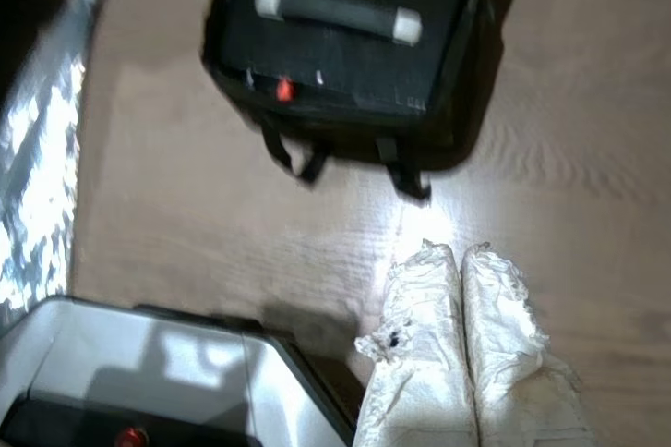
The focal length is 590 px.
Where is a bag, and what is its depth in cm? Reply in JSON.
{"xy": [352, 52], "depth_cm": 68.0}
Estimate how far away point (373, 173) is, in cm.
82.7
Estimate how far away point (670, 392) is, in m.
0.769
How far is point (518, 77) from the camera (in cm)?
80.9
